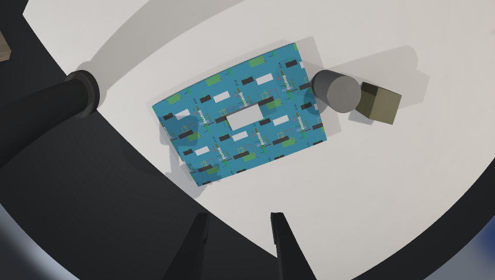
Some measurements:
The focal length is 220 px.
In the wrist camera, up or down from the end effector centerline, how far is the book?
3.3 cm up
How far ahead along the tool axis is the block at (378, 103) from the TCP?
17.7 cm
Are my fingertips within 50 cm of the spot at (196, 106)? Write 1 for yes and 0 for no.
1
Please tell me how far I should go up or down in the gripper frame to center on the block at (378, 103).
3.2 cm up
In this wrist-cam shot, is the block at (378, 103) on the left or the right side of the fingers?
right
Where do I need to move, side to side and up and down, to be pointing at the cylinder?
11.8 cm right / 5.0 cm up
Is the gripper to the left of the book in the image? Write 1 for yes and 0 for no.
0
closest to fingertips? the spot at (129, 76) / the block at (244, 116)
the block at (244, 116)
